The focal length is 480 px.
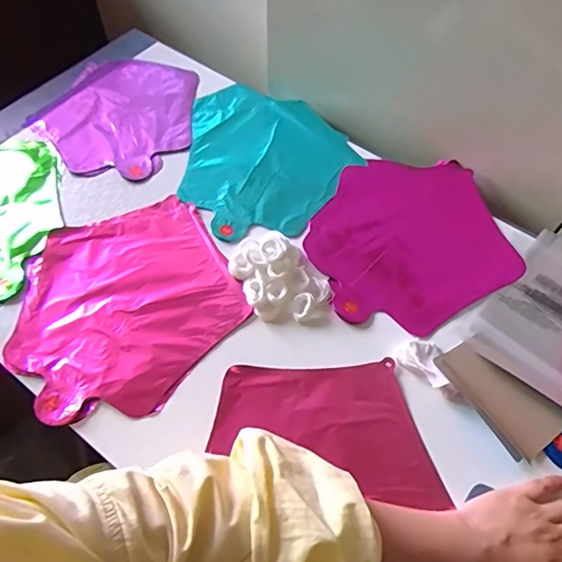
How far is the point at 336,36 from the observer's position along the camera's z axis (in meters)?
0.679

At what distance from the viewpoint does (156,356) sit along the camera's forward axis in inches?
18.75

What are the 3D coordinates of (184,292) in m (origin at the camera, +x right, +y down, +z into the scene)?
(-0.105, 0.012, 0.518)

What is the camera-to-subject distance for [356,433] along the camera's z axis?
1.459ft

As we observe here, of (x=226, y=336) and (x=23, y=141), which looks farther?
(x=23, y=141)

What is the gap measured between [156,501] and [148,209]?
0.376m

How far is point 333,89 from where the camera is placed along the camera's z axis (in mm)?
739

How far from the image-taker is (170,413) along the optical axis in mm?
452

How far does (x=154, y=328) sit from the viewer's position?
493 millimetres

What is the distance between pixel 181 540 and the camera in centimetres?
27.3

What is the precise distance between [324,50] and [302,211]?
0.910 ft

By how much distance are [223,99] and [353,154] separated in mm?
212

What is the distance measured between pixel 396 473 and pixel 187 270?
295 millimetres

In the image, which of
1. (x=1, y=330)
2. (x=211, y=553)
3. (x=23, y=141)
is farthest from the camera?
(x=23, y=141)

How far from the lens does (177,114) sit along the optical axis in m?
0.671

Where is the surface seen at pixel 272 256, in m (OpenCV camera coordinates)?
(-0.009, -0.026, 0.506)

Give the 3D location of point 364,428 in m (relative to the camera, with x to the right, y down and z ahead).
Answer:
(0.078, 0.138, 0.447)

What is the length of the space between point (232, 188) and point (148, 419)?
0.293 metres

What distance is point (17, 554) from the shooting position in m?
0.220

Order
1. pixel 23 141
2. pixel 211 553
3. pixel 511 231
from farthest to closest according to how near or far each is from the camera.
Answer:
pixel 23 141 > pixel 511 231 > pixel 211 553

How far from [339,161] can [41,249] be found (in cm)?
38.0

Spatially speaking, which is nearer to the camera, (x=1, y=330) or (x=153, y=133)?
(x=1, y=330)
